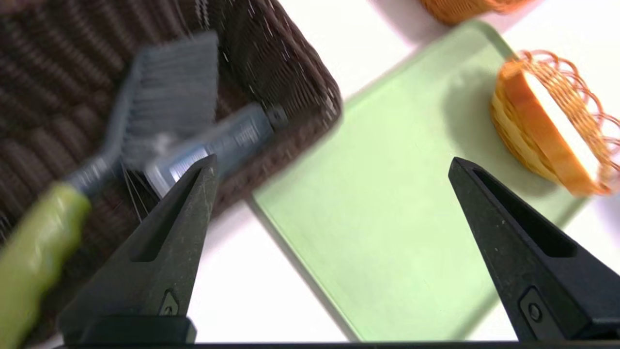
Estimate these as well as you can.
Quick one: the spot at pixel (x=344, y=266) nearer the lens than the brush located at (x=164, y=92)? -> no
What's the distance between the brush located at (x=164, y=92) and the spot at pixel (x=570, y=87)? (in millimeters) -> around 433 mm
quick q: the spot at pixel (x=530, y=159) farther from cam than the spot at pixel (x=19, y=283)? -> yes
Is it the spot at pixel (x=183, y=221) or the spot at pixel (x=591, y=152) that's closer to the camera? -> the spot at pixel (x=183, y=221)
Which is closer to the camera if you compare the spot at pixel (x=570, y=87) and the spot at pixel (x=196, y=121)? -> the spot at pixel (x=196, y=121)
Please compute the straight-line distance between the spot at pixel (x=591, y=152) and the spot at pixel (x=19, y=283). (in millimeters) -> around 529 mm
